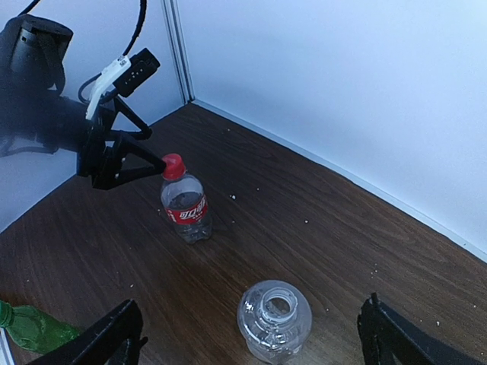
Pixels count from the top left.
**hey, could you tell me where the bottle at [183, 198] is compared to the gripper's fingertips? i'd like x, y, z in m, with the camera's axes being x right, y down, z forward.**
(-0.085, -0.032, 0.241)

